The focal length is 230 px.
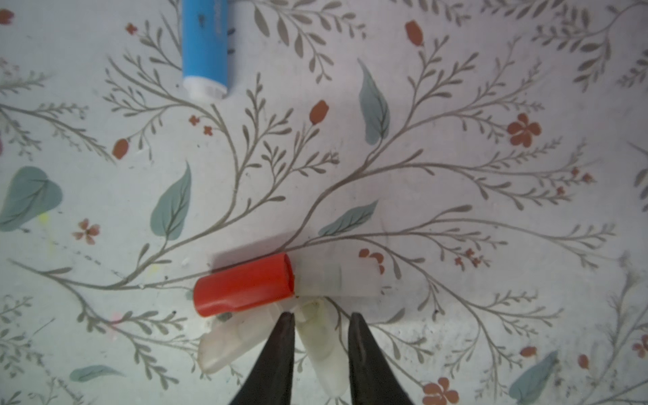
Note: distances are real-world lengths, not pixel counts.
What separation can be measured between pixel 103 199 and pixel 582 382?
0.248m

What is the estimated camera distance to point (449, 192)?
0.103 m

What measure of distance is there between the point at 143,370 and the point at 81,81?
12.3 centimetres

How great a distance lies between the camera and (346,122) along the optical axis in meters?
0.098

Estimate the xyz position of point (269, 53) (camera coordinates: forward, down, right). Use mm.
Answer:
(94, -55, -22)

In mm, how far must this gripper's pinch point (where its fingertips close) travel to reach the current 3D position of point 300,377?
38

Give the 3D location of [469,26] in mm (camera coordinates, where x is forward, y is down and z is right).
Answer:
(96, -67, 62)

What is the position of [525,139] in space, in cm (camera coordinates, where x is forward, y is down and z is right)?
(10.2, -2.4, 9.2)

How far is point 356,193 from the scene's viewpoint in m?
0.102

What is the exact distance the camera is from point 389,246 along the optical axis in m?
0.105

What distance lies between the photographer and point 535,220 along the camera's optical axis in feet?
0.350

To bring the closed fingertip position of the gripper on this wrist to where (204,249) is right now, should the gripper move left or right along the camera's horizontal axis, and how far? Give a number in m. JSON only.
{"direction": "left", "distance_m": 0.052}

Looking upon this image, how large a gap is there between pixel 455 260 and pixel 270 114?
105mm

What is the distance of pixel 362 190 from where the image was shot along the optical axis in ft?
0.333

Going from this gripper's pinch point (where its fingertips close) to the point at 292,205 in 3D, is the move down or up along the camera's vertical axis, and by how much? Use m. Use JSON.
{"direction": "up", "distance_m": 0.047}

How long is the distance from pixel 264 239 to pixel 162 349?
0.070m

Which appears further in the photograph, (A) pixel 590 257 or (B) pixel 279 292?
(A) pixel 590 257

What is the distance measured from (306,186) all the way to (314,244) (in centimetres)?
2.5

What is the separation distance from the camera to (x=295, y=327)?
103mm

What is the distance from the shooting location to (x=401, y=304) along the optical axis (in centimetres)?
10.9

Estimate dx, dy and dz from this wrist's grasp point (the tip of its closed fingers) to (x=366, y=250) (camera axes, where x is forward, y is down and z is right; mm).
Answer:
(11, -27, 21)

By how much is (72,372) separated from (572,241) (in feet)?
0.802

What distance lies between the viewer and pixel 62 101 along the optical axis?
92mm
